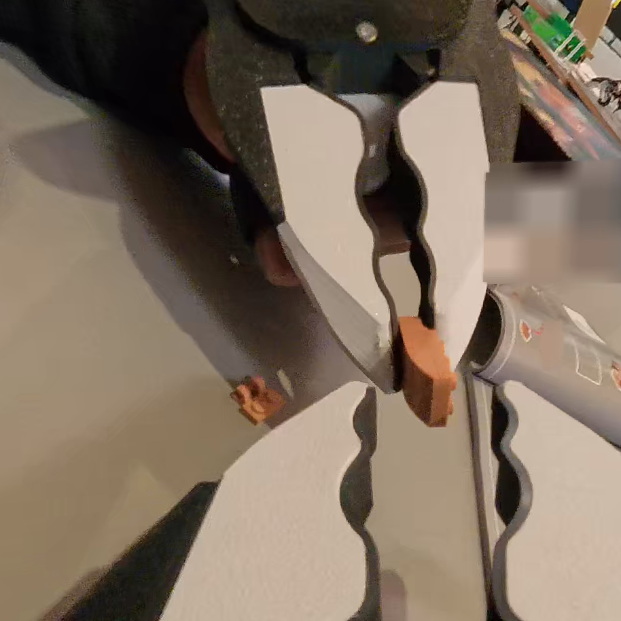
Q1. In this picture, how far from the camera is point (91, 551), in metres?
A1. About 0.144 m

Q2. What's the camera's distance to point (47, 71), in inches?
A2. About 11.6 in

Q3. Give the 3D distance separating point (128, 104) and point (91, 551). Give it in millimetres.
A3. About 214 mm

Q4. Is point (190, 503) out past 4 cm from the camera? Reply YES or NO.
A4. YES

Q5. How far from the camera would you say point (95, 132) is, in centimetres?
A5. About 28.0 cm

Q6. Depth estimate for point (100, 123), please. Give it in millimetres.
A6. About 285 mm

